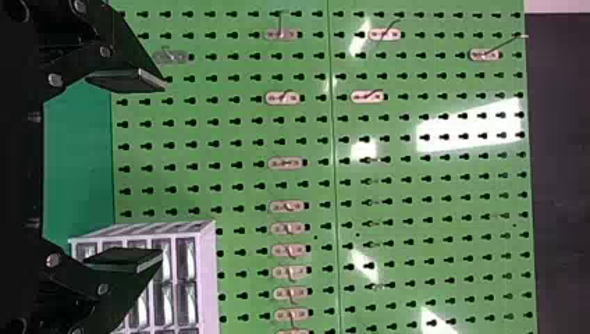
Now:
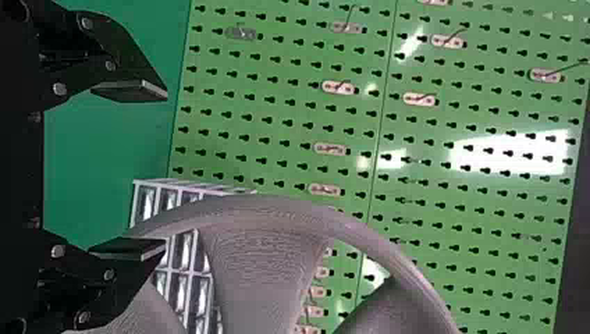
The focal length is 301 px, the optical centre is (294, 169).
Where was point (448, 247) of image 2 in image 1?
[422, 241]
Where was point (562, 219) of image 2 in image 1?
[525, 191]
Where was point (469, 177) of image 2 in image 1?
[431, 167]
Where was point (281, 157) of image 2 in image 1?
[236, 181]
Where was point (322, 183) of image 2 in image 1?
[283, 199]
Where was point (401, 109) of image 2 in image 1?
[351, 109]
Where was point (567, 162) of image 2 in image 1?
[519, 135]
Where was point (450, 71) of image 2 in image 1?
[393, 63]
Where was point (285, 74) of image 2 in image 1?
[225, 92]
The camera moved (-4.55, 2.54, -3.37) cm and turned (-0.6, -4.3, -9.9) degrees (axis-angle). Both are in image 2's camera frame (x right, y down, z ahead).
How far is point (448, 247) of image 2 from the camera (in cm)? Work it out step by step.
Same point in image 1: (422, 241)
Lens distortion: small
With the camera's turn undone = (422, 241) rotated by (0.6, 4.3, 9.9) degrees = (434, 264)
Parallax in y = 264 − 247 = 17 px
Pixels from centre = 264 − 169 = 95 px
Depth = (focal length × move down − pixels from centre × move ahead) / parallax = (301 × 2.54 − 95 × (-3.37)) / 17 = (764.54 − (-320.15)) / 17 = 1084.69 / 17 = 63.8 cm
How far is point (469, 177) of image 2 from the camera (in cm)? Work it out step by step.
Same point in image 1: (431, 167)
Lens distortion: small
With the camera's turn undone = (431, 167) rotated by (0.6, 4.3, 9.9) degrees = (458, 190)
Parallax in y = 190 − 177 = 13 px
Pixels from centre = 190 − 169 = 21 px
Depth = (focal length × move down − pixels from centre × move ahead) / parallax = (301 × 2.54 − 21 × (-3.37)) / 13 = (764.54 − (-70.77)) / 13 = 835.31 / 13 = 64.3 cm
